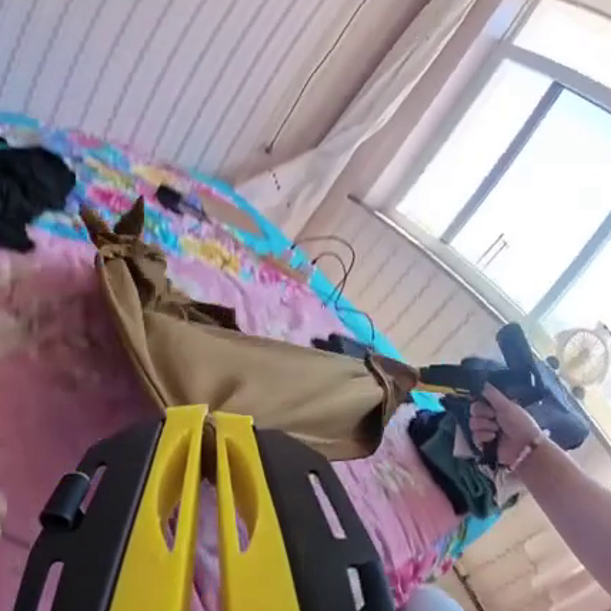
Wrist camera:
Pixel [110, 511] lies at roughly 6.9 centimetres from the camera.
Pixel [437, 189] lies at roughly 235.2 centimetres from the camera.
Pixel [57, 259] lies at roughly 67.0 centimetres from the camera.
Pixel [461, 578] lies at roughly 165.0 centimetres from the camera.
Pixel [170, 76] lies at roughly 174.2 centimetres from the camera.
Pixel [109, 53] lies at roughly 150.6 centimetres from the camera.
